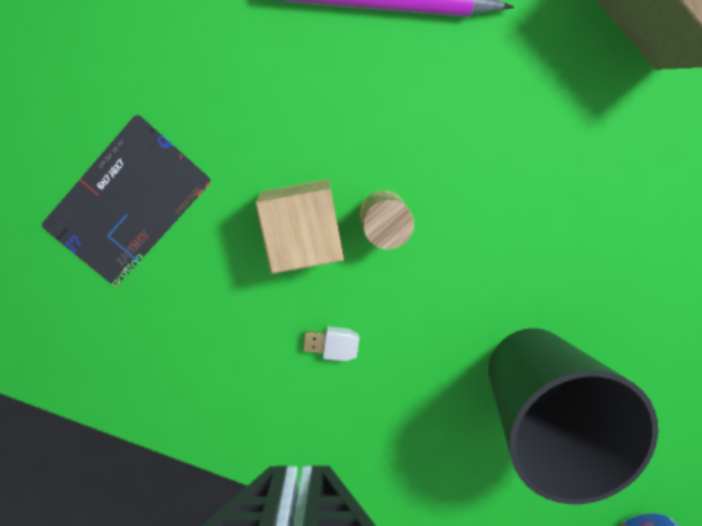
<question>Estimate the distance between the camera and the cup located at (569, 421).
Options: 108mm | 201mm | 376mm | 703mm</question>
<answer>376mm</answer>
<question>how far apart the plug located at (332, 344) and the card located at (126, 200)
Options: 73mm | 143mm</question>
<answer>143mm</answer>
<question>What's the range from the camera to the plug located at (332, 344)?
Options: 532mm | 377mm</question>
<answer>377mm</answer>
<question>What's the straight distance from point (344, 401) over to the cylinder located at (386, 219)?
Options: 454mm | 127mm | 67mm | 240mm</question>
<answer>127mm</answer>
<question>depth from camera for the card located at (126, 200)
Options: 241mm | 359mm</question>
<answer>359mm</answer>
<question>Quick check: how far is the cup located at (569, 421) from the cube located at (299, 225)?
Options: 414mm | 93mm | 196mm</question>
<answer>196mm</answer>
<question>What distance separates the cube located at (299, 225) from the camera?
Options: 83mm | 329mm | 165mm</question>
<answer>329mm</answer>
